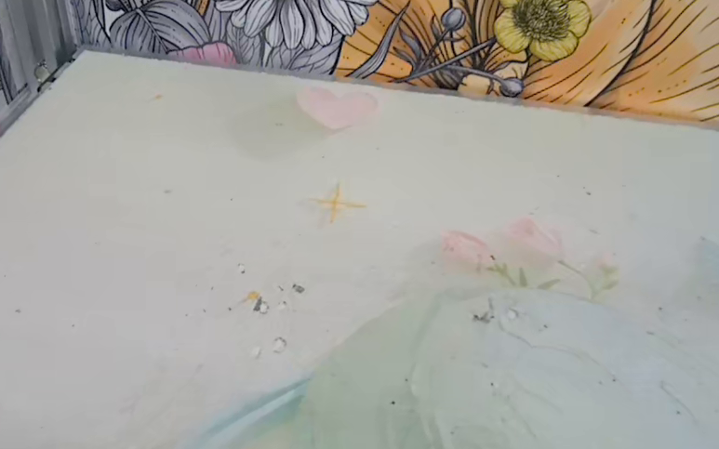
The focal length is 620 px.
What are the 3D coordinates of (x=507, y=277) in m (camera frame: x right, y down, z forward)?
(0.066, 0.023, 0.307)

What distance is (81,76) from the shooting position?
41.0cm

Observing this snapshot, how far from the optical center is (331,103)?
0.412m

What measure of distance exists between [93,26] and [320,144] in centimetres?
23.8

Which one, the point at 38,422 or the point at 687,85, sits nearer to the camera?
the point at 38,422

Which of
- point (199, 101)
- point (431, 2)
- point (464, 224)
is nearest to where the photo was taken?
point (464, 224)

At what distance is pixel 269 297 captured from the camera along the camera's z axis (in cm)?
28.0

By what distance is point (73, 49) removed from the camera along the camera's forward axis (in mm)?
482

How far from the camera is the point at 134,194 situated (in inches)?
12.78

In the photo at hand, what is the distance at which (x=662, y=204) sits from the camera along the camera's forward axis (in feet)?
1.185

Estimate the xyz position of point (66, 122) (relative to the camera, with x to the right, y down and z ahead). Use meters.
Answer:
(-0.184, -0.060, 0.368)

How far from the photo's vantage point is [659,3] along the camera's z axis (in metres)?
0.427

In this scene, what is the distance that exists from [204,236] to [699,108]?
0.355 meters

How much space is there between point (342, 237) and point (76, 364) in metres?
0.138

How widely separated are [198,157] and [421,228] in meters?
0.133

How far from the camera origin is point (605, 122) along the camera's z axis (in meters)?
0.422

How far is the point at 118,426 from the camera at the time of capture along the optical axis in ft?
0.733

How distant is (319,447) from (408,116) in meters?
0.234

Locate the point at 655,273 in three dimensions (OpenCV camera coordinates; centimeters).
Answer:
(13.7, 2.2, 31.9)

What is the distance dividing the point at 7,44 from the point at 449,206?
0.351m

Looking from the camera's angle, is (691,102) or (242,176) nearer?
(242,176)

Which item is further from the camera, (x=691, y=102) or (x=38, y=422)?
(x=691, y=102)

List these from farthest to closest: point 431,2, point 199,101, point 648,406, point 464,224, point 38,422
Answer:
point 431,2, point 199,101, point 464,224, point 648,406, point 38,422
